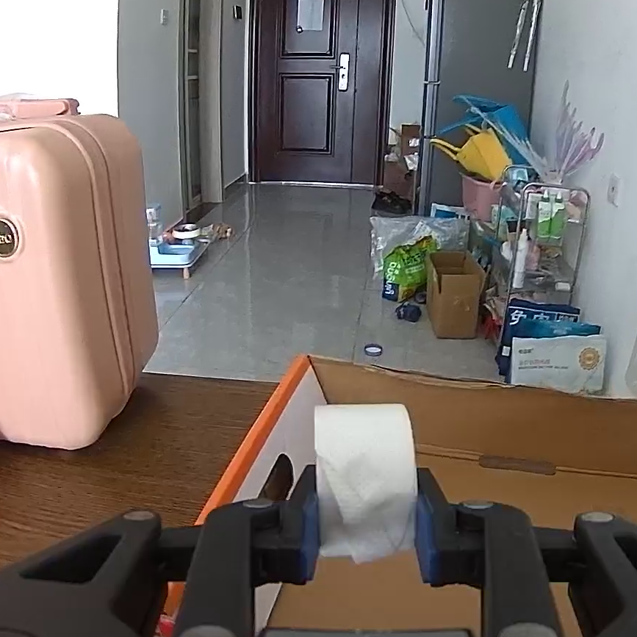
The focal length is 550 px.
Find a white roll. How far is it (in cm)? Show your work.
Position in the image: (366, 463)
Edges: (363, 405), (370, 562)
Size in pixels = sqrt((370 - 363)^2 + (562 - 405)^2) = 157 px
Physical size: about 4.1 cm
Depth = focal length * physical size / size in pixels = 550 * 4.1 / 157 = 14.4 cm
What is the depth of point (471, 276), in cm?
207.3
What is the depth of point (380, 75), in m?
4.07
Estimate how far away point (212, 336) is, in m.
2.15
